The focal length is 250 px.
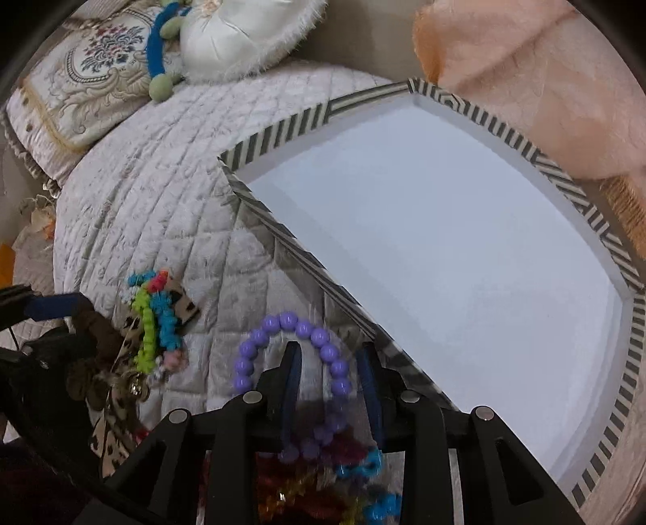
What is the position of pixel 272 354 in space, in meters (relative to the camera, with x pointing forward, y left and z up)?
(0.124, 0.028, -0.035)

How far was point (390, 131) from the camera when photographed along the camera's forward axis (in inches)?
7.34

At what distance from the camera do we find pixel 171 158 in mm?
206

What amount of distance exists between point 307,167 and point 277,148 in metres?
0.027

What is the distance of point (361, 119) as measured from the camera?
0.187 meters

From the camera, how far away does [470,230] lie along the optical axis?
142 mm

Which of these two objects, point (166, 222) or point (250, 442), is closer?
point (250, 442)

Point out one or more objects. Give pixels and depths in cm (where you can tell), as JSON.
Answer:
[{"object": "purple bead bracelet", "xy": [284, 323]}, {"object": "plush toy", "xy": [159, 59]}, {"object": "white round cushion", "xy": [242, 36]}, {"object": "embroidered pillow", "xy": [92, 77]}, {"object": "peach blanket", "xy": [525, 81]}, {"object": "striped box", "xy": [284, 133], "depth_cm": 15.5}]

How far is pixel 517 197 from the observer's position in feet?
0.499

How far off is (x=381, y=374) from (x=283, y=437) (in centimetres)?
4.3

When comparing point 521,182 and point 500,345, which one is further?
point 521,182

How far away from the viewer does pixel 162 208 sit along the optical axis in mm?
174

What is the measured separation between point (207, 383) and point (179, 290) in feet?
0.189

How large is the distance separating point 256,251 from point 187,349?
7.3cm

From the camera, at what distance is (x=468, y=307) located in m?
0.123

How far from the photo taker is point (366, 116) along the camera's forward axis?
188mm

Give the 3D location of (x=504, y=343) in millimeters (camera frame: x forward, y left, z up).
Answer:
(112, -102, -32)

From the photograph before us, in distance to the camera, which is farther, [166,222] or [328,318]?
[166,222]
